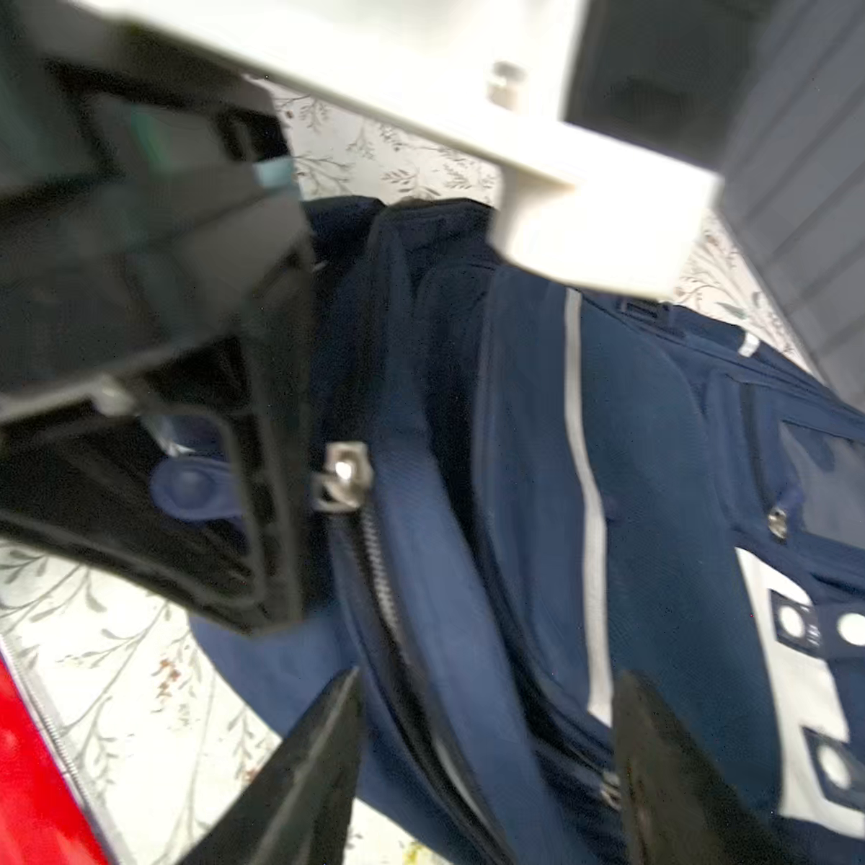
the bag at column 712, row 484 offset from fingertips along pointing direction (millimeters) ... 169
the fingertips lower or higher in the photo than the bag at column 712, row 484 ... lower
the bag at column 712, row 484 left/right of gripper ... right
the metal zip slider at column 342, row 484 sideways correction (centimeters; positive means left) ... 3.3
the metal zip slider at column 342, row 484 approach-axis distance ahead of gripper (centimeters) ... 3.2
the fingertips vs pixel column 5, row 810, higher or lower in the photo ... higher
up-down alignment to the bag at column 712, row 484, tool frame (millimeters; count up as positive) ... -68
